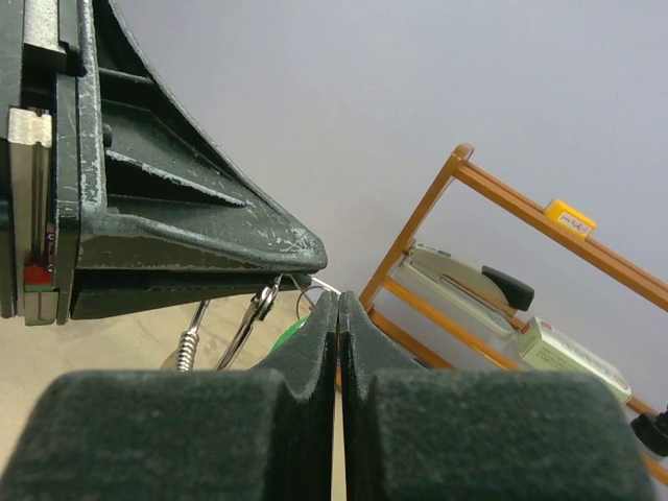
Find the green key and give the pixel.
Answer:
(289,334)

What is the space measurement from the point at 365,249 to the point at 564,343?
293mm

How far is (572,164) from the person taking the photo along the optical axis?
513 mm

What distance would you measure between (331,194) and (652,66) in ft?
1.374

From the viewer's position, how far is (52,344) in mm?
361

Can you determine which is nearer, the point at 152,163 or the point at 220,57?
the point at 152,163

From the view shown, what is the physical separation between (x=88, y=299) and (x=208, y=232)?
0.127 feet

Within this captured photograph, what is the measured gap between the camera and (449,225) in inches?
22.74

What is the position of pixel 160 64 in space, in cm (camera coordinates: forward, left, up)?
(62.7, 27.9, 29.6)

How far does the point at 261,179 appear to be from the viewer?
0.635m

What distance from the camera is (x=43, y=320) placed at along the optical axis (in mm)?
121

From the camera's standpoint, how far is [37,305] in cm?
11.2

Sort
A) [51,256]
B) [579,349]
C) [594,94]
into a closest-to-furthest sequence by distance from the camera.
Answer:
[51,256]
[579,349]
[594,94]

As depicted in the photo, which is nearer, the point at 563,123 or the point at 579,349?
the point at 579,349

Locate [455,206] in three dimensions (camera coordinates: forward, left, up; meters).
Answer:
(0.568, -0.159, 0.069)

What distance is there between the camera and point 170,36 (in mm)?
609

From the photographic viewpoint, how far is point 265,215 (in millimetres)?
142

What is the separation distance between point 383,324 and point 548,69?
403mm
